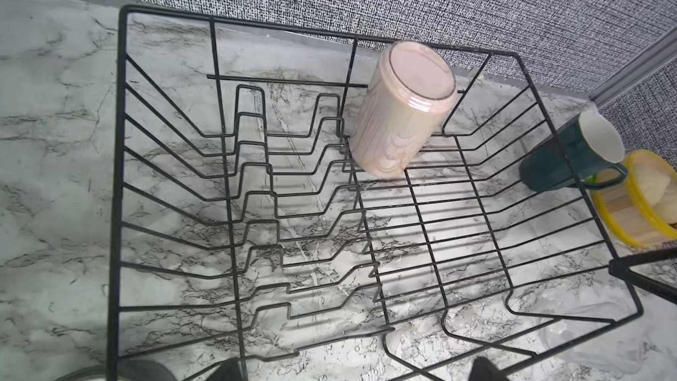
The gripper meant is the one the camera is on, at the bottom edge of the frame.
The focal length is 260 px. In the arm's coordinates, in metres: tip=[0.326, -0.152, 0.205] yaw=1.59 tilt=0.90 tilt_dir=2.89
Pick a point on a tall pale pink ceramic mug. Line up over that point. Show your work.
Tall pale pink ceramic mug: at (411, 94)
Where the gripper would land: (291, 349)
Error right in the image ≈ 0.069 m
Error up in the image ≈ 0.188 m
Image right, in the arm's axes = (cos(yaw), sin(yaw)) = (cos(1.59), sin(1.59)) = (-0.019, 1.000)
Image up, in the arm's axes = (-sin(yaw), cos(yaw)) = (-1.000, -0.019)
Move = error right × image right + error up × image up = 0.069 × (-0.019, 1.000) + 0.188 × (-1.000, -0.019) = (-0.189, 0.065) m
Target = tip + move = (0.326, -0.152) + (-0.189, 0.065) = (0.137, -0.087) m
Length of the move = √((-0.189)² + 0.065²) = 0.200 m
Lined up already (within 0.02 m)? 0.200 ≥ 0.02, so no
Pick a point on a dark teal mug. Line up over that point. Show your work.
Dark teal mug: at (588, 135)
Where the gripper would land: (291, 349)
Error right in the image ≈ 0.361 m
Error up in the image ≈ 0.244 m
Image right, in the arm's axes = (cos(yaw), sin(yaw)) = (cos(1.59), sin(1.59)) = (-0.019, 1.000)
Image up, in the arm's axes = (-sin(yaw), cos(yaw)) = (-1.000, -0.019)
Move = error right × image right + error up × image up = 0.361 × (-0.019, 1.000) + 0.244 × (-1.000, -0.019) = (-0.251, 0.356) m
Target = tip + move = (0.326, -0.152) + (-0.251, 0.356) = (0.075, 0.204) m
Length of the move = √((-0.251)² + 0.356²) = 0.436 m
Lined up already (within 0.02 m)? 0.436 ≥ 0.02, so no
